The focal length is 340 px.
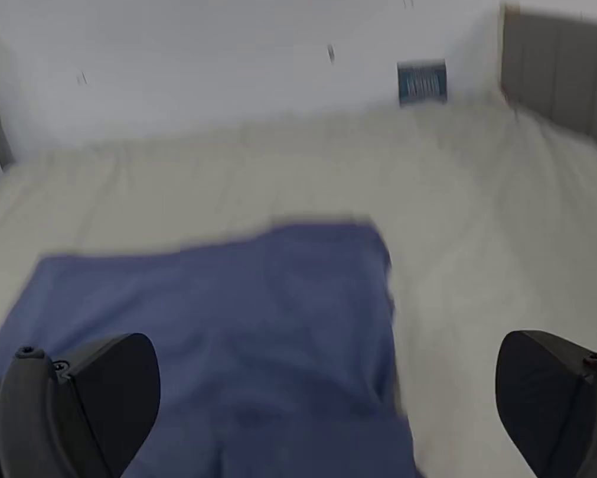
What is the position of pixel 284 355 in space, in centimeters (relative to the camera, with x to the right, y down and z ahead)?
(-1.7, 13.4, 37.2)

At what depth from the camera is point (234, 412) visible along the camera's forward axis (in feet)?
1.079

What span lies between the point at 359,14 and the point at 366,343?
0.986m

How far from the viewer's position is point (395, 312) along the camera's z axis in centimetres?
39.5

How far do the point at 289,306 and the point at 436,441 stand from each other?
0.762 feet

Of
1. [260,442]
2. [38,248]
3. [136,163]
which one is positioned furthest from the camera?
[136,163]

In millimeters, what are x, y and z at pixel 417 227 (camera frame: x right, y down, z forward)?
(183, -14, 497)

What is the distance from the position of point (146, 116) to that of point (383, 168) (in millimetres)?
946

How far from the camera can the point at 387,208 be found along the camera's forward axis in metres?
0.548

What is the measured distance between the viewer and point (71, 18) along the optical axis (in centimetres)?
89.2

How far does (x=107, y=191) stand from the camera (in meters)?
0.763

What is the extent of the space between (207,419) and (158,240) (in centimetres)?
34.6

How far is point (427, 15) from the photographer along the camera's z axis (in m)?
0.867

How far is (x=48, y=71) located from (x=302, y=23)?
1.065 m

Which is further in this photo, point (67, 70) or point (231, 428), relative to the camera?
point (67, 70)

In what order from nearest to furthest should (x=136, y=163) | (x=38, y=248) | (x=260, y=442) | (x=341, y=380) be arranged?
(x=260, y=442), (x=341, y=380), (x=38, y=248), (x=136, y=163)

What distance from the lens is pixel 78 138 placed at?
3.939 ft

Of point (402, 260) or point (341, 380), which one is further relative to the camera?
point (402, 260)

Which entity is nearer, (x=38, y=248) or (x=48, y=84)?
(x=38, y=248)

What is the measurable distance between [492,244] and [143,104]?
1.207 metres

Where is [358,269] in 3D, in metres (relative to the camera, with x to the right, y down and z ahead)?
(0.078, 0.041, 0.435)

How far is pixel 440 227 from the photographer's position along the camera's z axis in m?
0.487

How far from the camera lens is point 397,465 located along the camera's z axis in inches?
10.04
